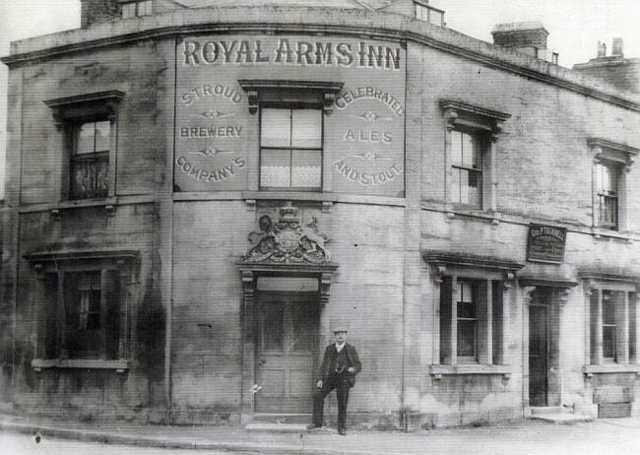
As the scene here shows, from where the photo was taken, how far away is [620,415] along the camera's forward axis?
19562 mm

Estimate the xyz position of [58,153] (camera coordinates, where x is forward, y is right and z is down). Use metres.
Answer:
(17.30, -5.11, -1.45)

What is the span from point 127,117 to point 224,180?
7.75 ft

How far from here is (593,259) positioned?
64.6ft

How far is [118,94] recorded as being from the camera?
16.5m

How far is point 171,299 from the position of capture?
51.5 ft

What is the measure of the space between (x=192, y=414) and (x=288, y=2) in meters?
7.74

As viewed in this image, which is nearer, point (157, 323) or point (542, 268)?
point (157, 323)

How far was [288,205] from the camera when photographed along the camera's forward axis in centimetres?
1558

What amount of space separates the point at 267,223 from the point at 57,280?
15.3ft

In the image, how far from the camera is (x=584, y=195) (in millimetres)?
19547

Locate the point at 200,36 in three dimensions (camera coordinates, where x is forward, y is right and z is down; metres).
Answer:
(15.86, -2.14, -3.41)

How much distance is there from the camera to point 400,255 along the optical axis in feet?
52.7

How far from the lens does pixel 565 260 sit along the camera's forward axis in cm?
1909

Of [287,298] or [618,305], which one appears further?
[618,305]

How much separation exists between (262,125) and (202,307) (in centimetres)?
342

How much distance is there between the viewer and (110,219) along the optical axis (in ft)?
54.1

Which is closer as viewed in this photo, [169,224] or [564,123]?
[169,224]

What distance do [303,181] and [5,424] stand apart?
6704 mm

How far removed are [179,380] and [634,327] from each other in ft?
35.8

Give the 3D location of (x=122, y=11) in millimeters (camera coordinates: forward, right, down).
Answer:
(17750, -3959, -4334)
